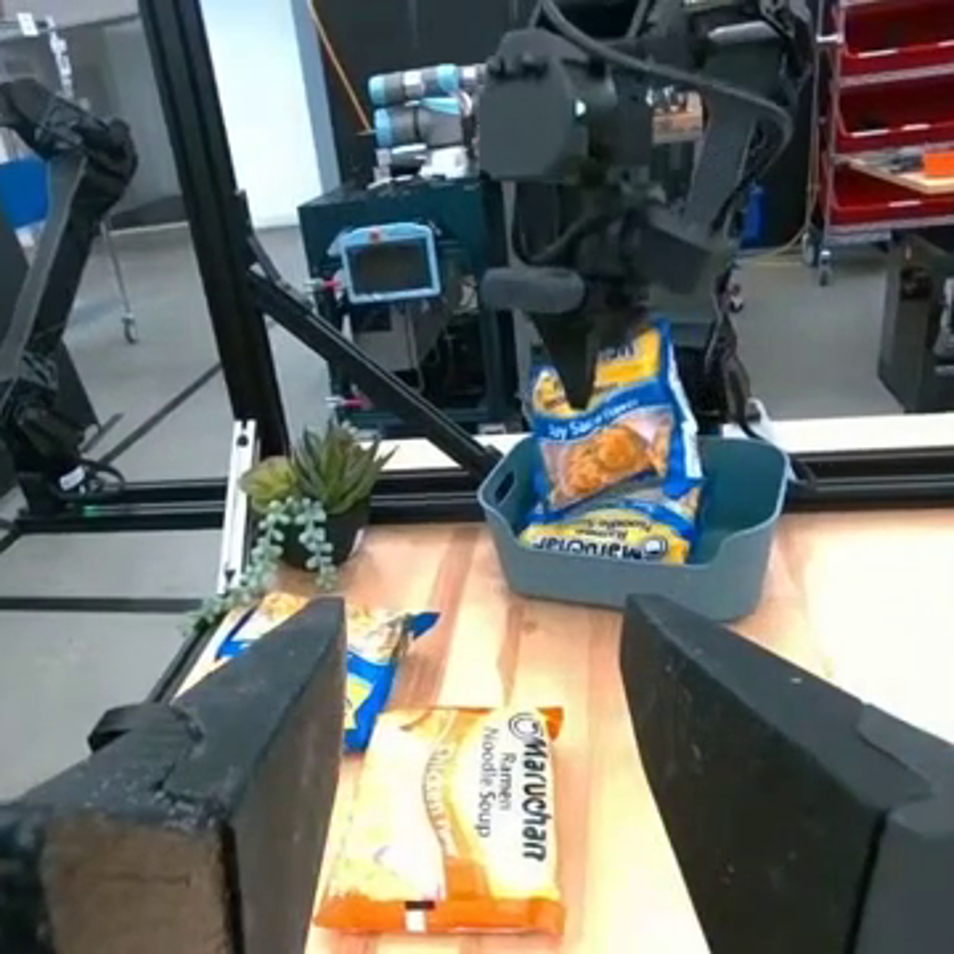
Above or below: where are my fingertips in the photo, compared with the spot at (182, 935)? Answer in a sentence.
The fingertips appear above the spot at (182, 935) in the photo.
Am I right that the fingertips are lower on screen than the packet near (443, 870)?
No.
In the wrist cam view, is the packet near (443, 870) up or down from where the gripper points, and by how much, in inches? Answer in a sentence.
Offset is 9.8 in down.
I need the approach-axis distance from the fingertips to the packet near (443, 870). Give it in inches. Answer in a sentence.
The packet near (443, 870) is 8.2 in ahead.
